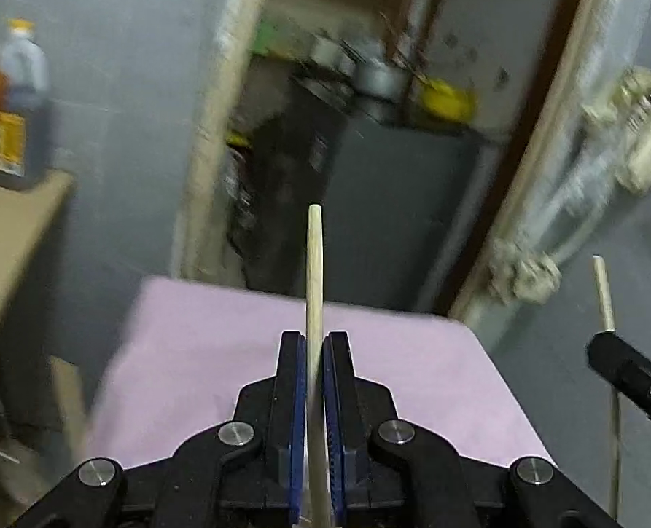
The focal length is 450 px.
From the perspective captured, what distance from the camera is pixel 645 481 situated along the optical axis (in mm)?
656

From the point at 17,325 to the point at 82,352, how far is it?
157 millimetres

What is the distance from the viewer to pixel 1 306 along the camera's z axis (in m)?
0.381

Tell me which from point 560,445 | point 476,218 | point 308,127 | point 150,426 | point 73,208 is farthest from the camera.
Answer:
point 308,127

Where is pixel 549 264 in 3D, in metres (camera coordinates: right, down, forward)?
(0.486, 0.008, 0.892)

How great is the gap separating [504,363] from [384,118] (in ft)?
2.547

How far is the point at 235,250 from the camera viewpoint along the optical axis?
6.407 feet

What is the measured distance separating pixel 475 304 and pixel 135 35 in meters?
0.957

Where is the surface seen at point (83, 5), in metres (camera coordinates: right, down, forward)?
(-0.363, -0.382, 0.519)

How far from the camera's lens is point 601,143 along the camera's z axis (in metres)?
0.770

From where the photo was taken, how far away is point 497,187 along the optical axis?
1.030 meters

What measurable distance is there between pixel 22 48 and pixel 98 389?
762mm

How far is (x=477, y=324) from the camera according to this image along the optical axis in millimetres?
1118

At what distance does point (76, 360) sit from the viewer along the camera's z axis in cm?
87.2

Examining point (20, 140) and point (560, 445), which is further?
point (560, 445)

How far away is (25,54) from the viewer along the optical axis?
0.477 meters

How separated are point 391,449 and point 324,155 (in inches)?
47.09

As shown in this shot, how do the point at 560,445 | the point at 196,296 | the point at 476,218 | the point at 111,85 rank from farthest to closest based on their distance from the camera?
the point at 476,218 > the point at 560,445 > the point at 111,85 > the point at 196,296

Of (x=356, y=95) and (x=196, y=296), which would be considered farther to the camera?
(x=356, y=95)

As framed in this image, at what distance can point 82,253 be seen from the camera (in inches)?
29.30

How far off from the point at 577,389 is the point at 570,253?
317mm

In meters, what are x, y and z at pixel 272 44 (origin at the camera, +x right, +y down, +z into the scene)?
(-0.229, -0.956, 1.784)

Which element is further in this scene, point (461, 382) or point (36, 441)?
point (36, 441)
